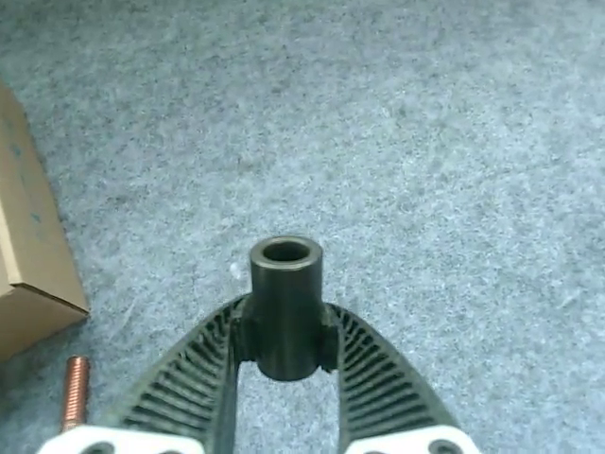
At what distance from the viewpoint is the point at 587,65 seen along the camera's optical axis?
0.25 metres

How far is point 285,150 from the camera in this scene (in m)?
0.24

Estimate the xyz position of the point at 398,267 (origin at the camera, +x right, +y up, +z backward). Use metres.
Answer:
(0.041, -0.020, -0.207)

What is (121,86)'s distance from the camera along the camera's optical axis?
10.45 inches

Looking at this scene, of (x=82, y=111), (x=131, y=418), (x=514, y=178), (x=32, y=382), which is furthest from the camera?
(x=82, y=111)

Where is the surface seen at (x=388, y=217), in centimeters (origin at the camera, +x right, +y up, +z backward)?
(3.8, 0.5, -21.8)

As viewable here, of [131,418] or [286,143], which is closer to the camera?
[131,418]

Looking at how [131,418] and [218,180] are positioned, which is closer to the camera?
[131,418]

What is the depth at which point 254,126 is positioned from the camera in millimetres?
247

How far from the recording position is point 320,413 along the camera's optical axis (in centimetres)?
18.2

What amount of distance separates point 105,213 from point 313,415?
0.15 meters

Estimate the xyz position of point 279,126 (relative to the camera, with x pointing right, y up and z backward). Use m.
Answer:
(-0.020, 0.058, -0.246)

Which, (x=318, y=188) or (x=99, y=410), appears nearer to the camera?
(x=99, y=410)

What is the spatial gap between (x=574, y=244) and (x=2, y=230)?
0.25 metres

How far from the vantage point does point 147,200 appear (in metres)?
0.23

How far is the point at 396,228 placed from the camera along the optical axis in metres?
0.21

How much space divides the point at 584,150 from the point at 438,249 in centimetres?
10.0

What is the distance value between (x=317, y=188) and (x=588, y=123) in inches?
6.07

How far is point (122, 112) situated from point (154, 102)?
20mm

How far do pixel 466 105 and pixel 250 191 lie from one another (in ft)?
0.43

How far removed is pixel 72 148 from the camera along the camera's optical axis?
248mm

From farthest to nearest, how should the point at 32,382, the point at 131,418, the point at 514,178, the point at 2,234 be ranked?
the point at 514,178
the point at 32,382
the point at 2,234
the point at 131,418

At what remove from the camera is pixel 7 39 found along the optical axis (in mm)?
289
